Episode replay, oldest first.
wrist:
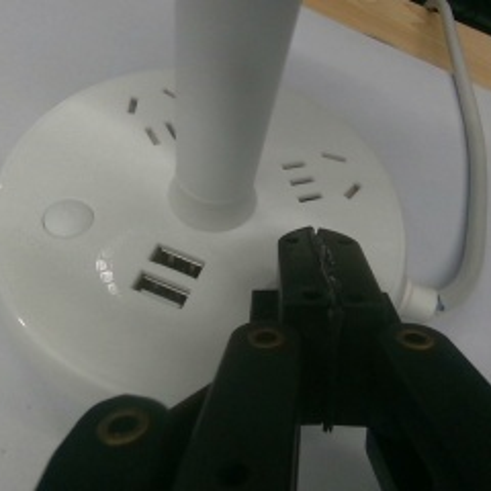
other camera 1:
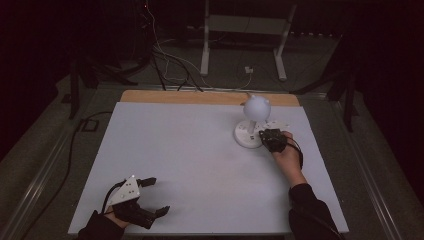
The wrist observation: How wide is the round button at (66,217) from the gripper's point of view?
Approximately 0.5 inches.

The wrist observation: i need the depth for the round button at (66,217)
Its depth is about 4.5 inches.

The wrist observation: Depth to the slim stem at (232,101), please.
Its depth is about 3.1 inches.

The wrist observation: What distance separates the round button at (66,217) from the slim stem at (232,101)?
Estimated: 2.4 inches.

